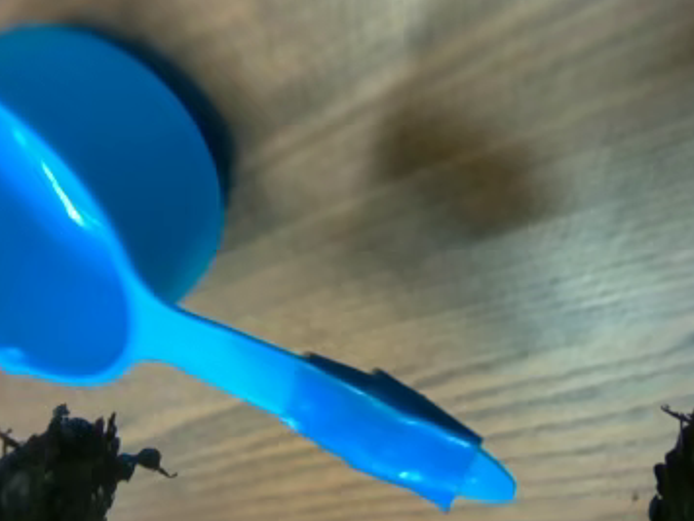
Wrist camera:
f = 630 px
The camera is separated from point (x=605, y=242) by 14.5 centimeters.
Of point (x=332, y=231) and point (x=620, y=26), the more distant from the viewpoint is point (x=332, y=231).
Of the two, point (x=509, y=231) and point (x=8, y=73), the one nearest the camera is point (x=8, y=73).
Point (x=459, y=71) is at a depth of 13.5 centimeters.
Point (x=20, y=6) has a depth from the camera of 17.5 centimeters.
